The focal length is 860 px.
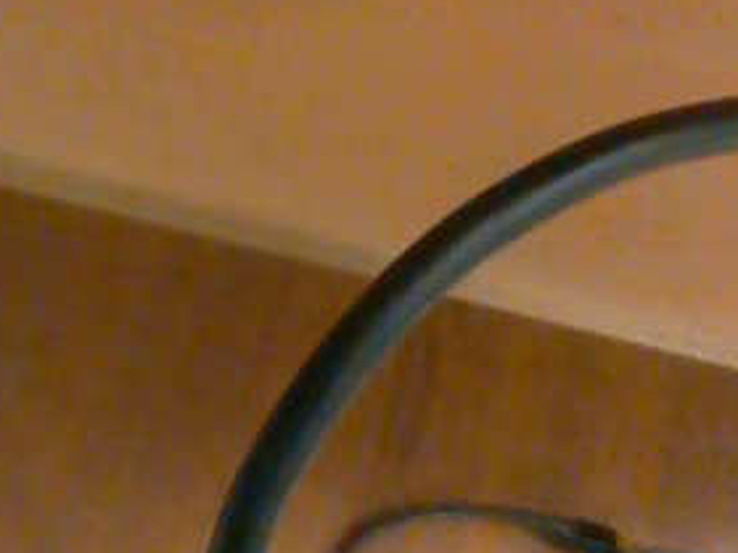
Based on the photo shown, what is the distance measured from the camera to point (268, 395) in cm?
41.7

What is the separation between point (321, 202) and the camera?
407mm

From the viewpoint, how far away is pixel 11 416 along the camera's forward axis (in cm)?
40.4

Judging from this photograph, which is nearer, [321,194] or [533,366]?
[321,194]

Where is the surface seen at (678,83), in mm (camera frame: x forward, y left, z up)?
(298, -97, 61)

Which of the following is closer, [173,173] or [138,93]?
[138,93]

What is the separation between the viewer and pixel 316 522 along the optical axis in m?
0.390

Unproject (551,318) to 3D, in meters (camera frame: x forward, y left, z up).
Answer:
(0.445, -0.088, -0.022)

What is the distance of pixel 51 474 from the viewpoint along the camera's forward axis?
1.288 feet

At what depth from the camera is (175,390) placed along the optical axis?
0.416 meters

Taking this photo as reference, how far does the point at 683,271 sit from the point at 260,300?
0.639 feet

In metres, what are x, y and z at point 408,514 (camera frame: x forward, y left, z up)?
(0.393, -0.017, -0.109)

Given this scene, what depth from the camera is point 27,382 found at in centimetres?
41.3

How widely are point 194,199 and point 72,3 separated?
0.124 m

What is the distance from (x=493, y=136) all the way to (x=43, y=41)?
0.189m

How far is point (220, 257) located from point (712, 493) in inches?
10.24

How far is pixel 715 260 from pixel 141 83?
24.9 cm

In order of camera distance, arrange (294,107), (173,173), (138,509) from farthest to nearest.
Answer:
(173,173) > (138,509) > (294,107)

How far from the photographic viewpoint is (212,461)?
15.73 inches

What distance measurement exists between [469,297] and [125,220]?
187mm

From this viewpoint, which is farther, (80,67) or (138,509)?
(138,509)

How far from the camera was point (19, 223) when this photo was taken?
0.454 metres

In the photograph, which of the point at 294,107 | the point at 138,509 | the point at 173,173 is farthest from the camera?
the point at 173,173
